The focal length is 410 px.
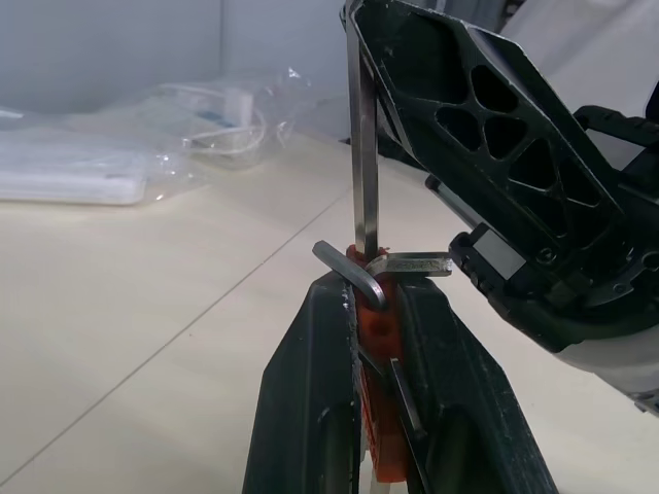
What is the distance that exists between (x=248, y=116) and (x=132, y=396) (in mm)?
445

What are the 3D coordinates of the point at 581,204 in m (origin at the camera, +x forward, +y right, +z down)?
(0.072, 0.045, -0.008)

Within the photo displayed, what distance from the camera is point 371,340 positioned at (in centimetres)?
7.6

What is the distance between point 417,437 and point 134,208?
43.5cm

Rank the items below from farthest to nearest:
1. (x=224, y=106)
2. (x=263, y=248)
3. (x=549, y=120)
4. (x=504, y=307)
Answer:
(x=224, y=106)
(x=263, y=248)
(x=504, y=307)
(x=549, y=120)

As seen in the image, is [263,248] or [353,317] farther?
[263,248]

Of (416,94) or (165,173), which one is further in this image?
(165,173)

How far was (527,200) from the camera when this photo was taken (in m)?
0.072

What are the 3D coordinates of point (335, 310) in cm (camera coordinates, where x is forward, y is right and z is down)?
(7.2, 0.1, 1.1)

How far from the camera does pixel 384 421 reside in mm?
69

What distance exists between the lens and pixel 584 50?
0.514 metres

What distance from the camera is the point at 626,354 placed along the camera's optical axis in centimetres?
10.0

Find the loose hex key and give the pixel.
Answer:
(361, 155)

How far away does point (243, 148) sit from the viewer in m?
0.582

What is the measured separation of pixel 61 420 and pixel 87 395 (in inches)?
0.73

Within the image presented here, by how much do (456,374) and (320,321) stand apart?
2.3 cm

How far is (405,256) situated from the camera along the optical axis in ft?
0.267

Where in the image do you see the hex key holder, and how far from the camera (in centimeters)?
(377, 412), 7.0 centimeters

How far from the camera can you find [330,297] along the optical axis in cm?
7.6
